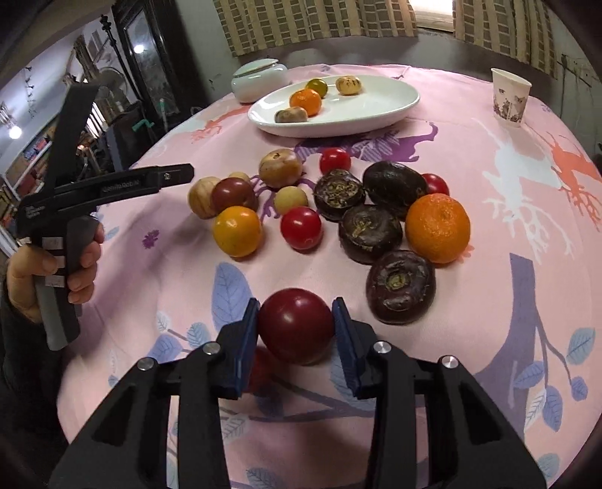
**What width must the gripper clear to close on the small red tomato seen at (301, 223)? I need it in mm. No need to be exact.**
28

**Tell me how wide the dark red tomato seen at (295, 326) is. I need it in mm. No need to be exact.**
36

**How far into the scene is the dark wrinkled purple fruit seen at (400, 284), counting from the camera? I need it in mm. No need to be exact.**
116

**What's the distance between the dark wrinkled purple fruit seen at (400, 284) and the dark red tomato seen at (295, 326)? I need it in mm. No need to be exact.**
61

